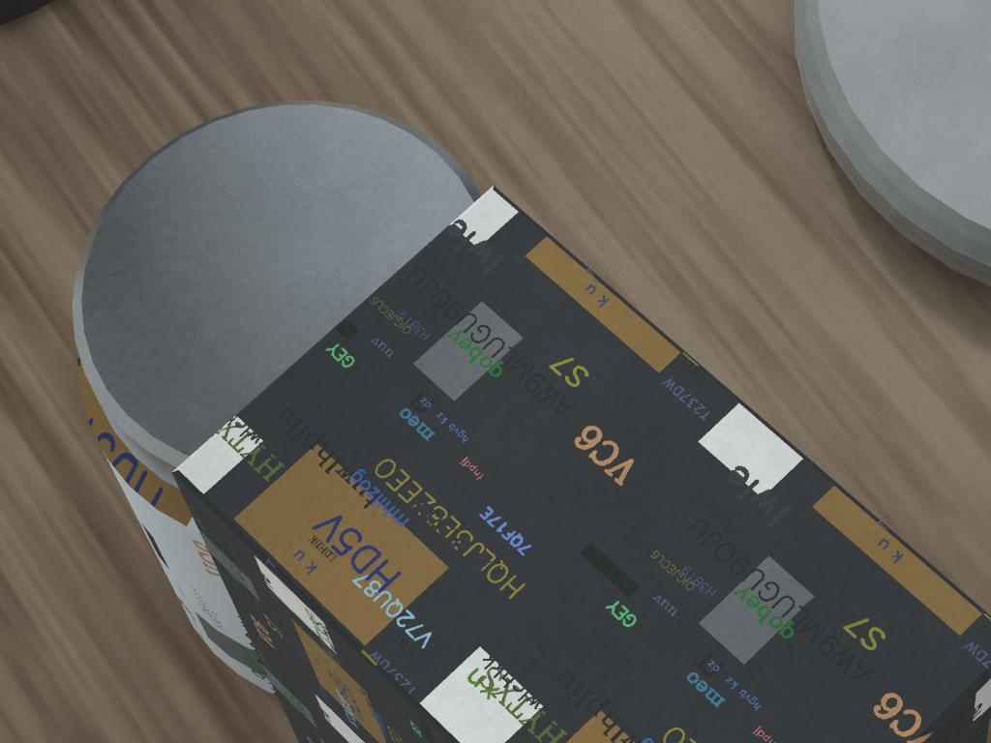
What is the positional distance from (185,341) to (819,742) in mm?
152

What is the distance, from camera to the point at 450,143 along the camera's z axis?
0.648m

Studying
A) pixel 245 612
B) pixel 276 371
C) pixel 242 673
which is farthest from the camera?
pixel 242 673

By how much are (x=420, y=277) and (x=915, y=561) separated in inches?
3.19

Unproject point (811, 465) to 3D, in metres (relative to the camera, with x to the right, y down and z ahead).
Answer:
(0.043, 0.013, 0.423)

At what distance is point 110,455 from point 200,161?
2.05 inches

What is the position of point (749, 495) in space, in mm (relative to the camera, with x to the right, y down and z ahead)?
(34, 17, 422)

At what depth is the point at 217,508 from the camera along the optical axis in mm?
429

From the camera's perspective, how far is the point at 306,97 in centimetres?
65.6

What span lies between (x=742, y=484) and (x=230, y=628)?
0.549ft

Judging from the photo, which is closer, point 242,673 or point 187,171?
point 187,171

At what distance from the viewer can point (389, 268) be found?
516 mm

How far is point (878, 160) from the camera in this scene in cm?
61.7

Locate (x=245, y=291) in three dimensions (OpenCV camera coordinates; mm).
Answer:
(-41, -13, 516)

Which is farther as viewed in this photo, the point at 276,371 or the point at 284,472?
the point at 276,371

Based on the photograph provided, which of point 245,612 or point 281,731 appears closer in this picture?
point 245,612

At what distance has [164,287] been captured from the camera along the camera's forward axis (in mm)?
518

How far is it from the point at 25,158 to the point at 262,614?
0.723ft

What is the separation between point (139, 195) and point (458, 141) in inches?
5.24

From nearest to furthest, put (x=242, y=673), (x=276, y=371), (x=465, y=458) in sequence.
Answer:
(x=465, y=458)
(x=276, y=371)
(x=242, y=673)

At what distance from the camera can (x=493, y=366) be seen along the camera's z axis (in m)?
0.434

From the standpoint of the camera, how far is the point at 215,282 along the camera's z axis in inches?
20.39

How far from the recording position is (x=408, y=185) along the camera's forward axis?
522 mm
